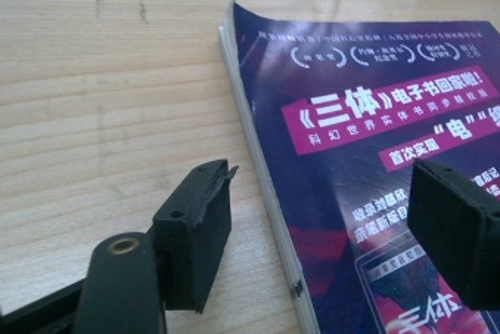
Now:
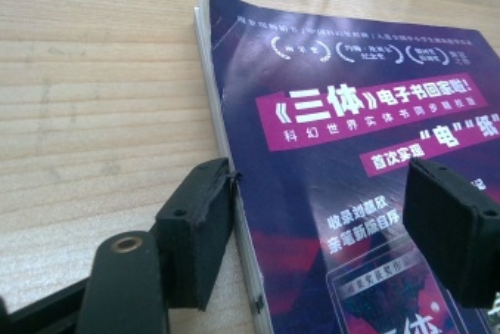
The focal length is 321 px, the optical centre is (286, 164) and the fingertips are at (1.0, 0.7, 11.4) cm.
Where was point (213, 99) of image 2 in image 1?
[243, 112]
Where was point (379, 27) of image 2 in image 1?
[390, 28]
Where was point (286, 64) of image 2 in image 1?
[306, 72]
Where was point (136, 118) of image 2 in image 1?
[178, 137]
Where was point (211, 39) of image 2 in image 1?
[238, 56]
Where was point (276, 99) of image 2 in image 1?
[299, 107]
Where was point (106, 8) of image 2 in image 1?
[141, 37]
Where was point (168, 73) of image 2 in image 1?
[201, 92]
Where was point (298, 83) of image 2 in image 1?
[318, 90]
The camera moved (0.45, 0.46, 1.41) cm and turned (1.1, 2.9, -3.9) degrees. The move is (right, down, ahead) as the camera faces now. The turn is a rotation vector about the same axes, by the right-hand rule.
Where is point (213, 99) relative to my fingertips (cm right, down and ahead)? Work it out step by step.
Same point in image 1: (243, 112)
Lens distortion: small
Corrected for the turn = (243, 112) rotated by (-1.1, -2.9, 3.9) degrees = (230, 115)
Disparity in x = 230 - 213 = 17 px
Pixels from centre = 230 - 286 = -56 px
Depth = (focal length * move right - pixels from centre * move ahead) / disparity = (321 * 0.45 - (-56) * 1.41) / 17 = (144.45 - (-78.96)) / 17 = 223.41 / 17 = 13.1 cm
Right of the camera = (x - centre x) * depth / focal length = (213 - 286) * 13.1 / 321 = -3.0 cm
Down from the camera = (y - centre y) * depth / focal length = (99 - 164) * 13.1 / 321 = -2.7 cm
Offset = (right, down, depth) - fingertips = (-3.0, -2.7, 13.1) - (1.0, 0.7, 11.4) = (-4.0, -3.4, 1.7) cm
Is that point where the fingertips would close? no
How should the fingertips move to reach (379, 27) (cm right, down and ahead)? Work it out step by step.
Same point in image 1: (390, 28)
Lens distortion: small
Corrected for the turn = (390, 28) rotated by (-1.1, -2.9, 3.9) degrees = (380, 44)
Disparity in y = 44 - 27 = 17 px
Pixels from centre = 44 - 164 = -120 px
Depth = (focal length * move down - pixels from centre * move ahead) / disparity = (321 * 0.46 - (-120) * 1.41) / 17 = (147.66 - (-169.2)) / 17 = 316.86 / 17 = 18.6 cm
Right of the camera = (x - centre x) * depth / focal length = (379 - 286) * 18.6 / 321 = 5.4 cm
Down from the camera = (y - centre y) * depth / focal length = (27 - 164) * 18.6 / 321 = -7.9 cm
Offset = (right, down, depth) - fingertips = (5.4, -7.9, 18.6) - (1.0, 0.7, 11.4) = (4.4, -8.6, 7.2) cm
Is that point where the fingertips would close? no
